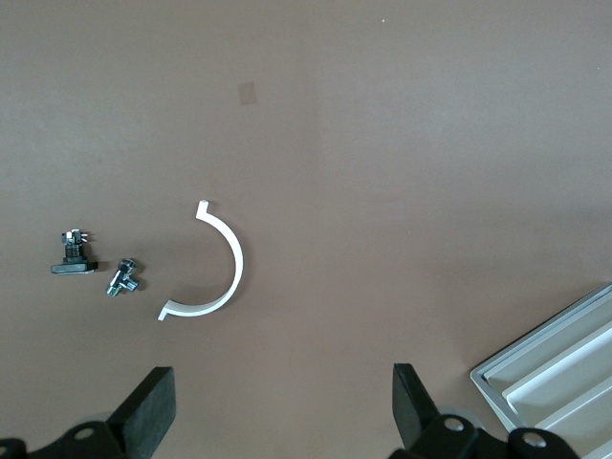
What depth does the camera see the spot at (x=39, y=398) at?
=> 605 millimetres
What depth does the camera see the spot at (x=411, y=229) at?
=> 574 millimetres
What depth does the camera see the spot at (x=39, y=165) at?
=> 539 millimetres
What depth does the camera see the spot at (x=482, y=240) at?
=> 580 millimetres
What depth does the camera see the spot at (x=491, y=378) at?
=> 595 millimetres
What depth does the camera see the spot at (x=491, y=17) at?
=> 521 millimetres
